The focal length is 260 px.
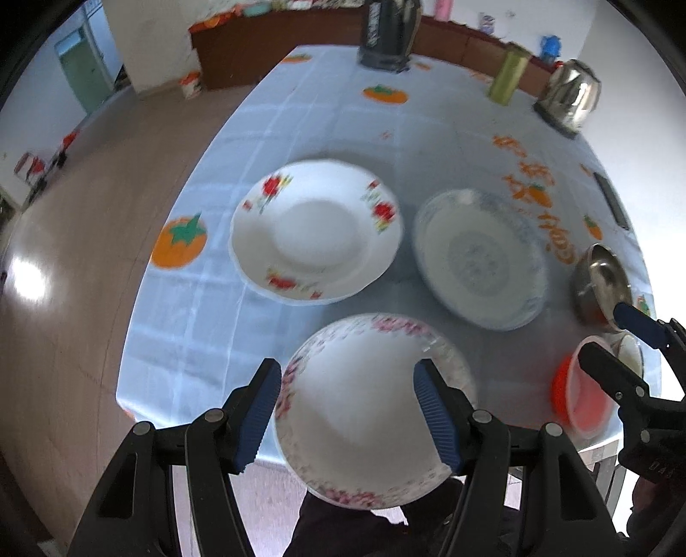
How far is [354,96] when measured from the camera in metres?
0.399

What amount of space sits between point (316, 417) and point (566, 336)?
1.047 feet

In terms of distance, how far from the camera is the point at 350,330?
230 mm

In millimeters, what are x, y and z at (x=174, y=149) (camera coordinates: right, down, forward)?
(-1344, -1144, 1506)

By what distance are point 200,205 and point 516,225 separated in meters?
0.415

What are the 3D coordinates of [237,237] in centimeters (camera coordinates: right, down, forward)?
(-11.2, -6.0, 25.2)

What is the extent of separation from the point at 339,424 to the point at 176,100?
3389 mm

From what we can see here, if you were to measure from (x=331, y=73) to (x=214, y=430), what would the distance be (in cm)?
66.1

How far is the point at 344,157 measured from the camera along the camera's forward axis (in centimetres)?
33.1

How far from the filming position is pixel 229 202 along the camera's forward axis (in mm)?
302

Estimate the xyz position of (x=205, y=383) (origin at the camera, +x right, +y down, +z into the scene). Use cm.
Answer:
(-14.1, 8.9, 22.8)

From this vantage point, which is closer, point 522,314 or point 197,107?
point 522,314

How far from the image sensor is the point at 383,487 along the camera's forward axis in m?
0.187

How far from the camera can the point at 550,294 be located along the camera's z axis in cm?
26.9

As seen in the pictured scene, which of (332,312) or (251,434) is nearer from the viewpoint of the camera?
(251,434)

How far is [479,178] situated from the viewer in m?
0.329

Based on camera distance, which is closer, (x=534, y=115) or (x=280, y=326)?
(x=280, y=326)

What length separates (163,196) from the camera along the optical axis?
1.333m

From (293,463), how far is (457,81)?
2.703 feet

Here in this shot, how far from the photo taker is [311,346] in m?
0.219

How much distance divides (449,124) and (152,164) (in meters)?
2.133

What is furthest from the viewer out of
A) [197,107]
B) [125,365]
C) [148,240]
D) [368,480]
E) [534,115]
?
[197,107]

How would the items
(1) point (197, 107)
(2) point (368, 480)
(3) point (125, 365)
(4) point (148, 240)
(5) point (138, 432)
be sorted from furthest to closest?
(1) point (197, 107) > (4) point (148, 240) > (3) point (125, 365) > (2) point (368, 480) > (5) point (138, 432)
